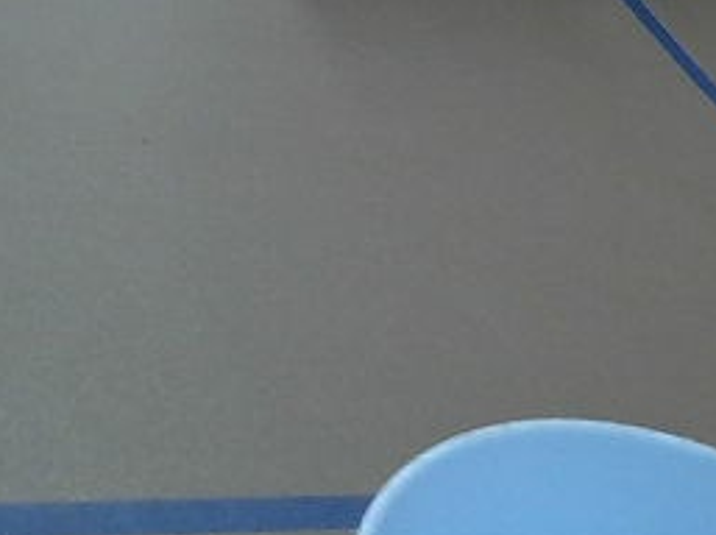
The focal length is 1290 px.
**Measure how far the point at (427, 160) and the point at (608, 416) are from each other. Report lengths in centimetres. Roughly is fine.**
13 centimetres

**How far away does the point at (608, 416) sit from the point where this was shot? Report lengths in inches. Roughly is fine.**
13 inches

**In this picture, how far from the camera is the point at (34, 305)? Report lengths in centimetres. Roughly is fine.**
31 centimetres

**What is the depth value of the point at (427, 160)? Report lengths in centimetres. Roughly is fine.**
42 centimetres

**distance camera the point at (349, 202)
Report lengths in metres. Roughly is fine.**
0.39 metres

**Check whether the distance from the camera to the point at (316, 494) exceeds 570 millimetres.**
no

